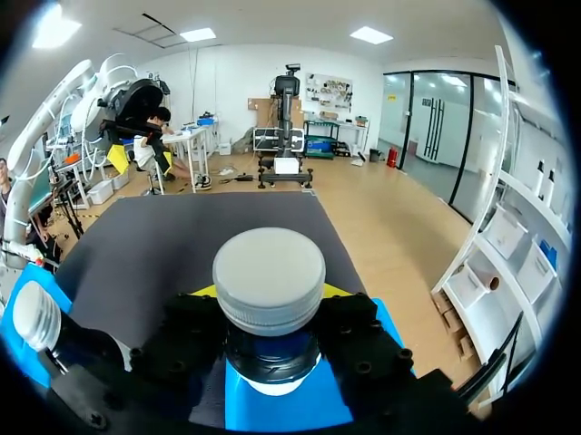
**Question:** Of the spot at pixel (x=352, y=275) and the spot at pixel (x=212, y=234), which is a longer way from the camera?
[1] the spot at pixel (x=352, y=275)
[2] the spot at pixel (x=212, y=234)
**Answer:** 2

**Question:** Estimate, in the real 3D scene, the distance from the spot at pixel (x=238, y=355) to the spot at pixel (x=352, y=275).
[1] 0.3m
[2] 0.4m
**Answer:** 1

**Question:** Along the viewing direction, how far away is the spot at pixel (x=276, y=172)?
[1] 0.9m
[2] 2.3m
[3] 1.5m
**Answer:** 2

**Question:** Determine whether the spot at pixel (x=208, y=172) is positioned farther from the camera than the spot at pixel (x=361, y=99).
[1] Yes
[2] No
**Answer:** 2

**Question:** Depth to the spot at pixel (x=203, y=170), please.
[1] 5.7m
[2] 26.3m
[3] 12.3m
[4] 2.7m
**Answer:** 4

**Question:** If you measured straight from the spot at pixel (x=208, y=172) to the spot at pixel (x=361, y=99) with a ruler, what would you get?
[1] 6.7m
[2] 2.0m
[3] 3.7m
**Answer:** 3

